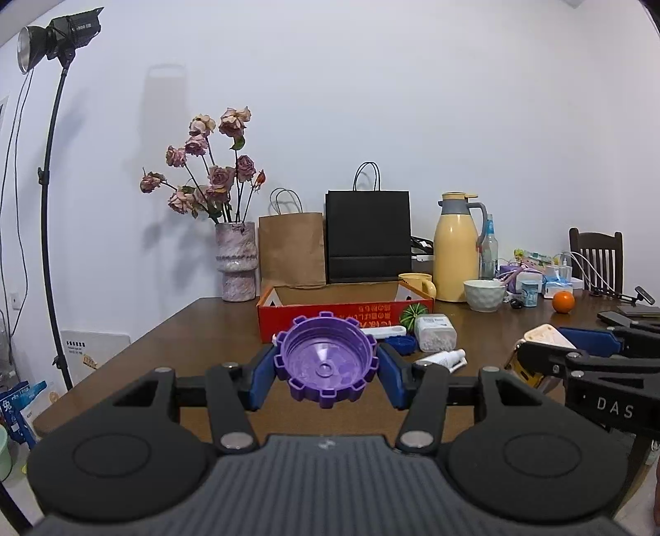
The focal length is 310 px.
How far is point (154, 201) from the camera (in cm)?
95.1
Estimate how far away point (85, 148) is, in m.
0.893
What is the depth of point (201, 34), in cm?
86.9
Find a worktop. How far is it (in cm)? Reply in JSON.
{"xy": [198, 330], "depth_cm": 62.4}
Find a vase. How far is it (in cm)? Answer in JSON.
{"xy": [236, 266], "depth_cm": 87.6}
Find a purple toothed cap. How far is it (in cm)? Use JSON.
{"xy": [326, 363], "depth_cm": 15.1}
